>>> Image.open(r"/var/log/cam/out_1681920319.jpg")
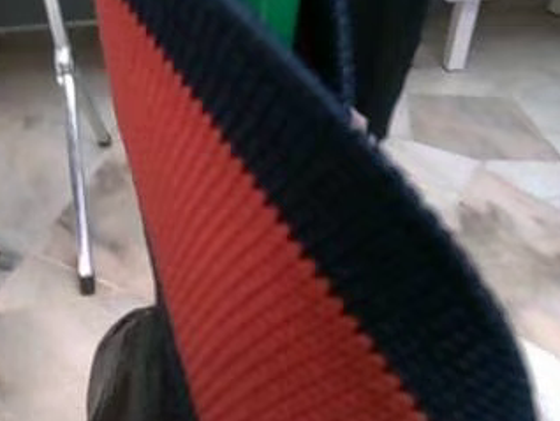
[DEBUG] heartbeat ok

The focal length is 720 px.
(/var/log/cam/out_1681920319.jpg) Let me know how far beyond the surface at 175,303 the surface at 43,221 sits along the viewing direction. ~114.5 cm
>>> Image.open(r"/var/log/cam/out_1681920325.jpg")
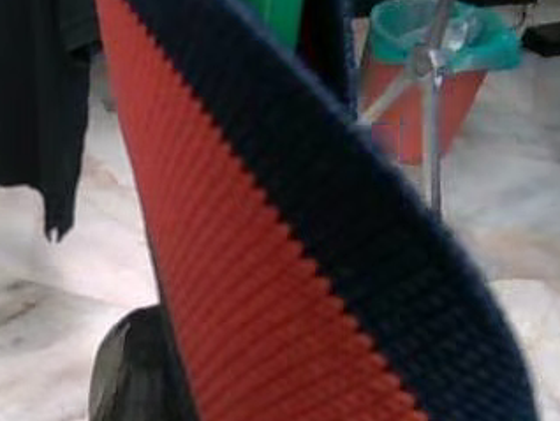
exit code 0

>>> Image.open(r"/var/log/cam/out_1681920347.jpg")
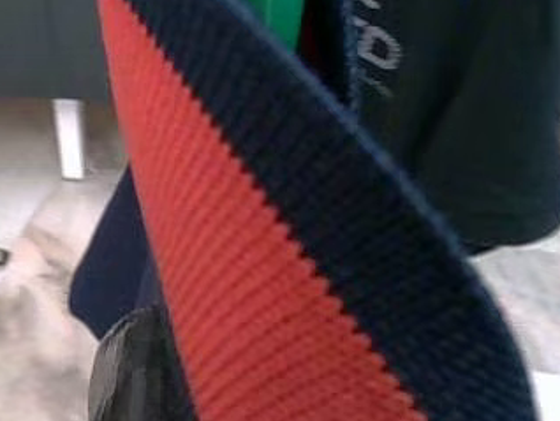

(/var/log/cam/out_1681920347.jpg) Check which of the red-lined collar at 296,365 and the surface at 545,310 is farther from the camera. the surface at 545,310
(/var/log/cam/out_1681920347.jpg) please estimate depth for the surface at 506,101 ~39.7 cm
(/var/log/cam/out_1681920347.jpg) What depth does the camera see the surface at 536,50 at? ~37.9 cm
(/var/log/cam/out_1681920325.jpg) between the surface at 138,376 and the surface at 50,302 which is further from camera the surface at 50,302
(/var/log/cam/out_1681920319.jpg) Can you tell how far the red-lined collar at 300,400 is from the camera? ~6.2 cm
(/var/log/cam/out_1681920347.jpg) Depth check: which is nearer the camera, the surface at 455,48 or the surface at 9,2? the surface at 455,48
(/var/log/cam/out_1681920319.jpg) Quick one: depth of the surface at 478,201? ~132.8 cm
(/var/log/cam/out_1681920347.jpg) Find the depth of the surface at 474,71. ~40.3 cm
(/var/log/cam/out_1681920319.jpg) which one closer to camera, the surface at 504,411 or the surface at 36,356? the surface at 504,411
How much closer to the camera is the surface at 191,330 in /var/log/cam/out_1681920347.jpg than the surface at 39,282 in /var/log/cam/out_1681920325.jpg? 103.1 cm
